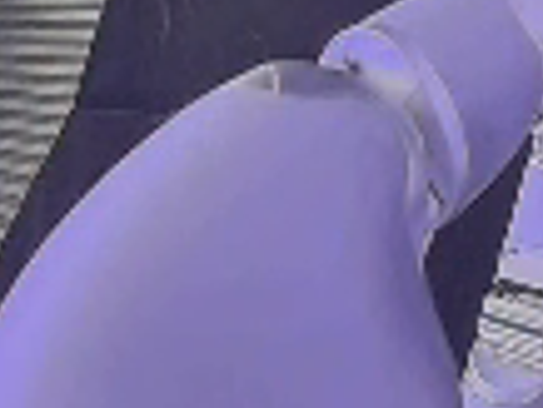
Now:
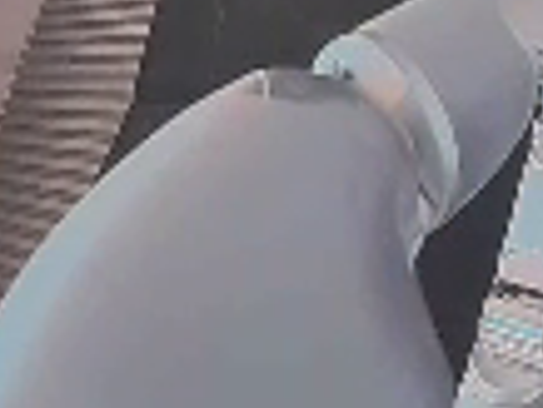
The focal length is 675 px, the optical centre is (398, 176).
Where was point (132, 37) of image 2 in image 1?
[77, 40]
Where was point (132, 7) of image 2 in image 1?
[79, 10]
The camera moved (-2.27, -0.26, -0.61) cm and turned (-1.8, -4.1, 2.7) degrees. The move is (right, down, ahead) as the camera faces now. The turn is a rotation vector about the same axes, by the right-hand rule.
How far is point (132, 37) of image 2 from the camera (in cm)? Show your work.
In image 1: (77, 40)
Lens distortion: too large to triangulate
Depth ≈ 124.5 cm
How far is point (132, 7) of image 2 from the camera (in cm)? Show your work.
In image 1: (79, 10)
Lens distortion: too large to triangulate
Depth ≈ 128.0 cm
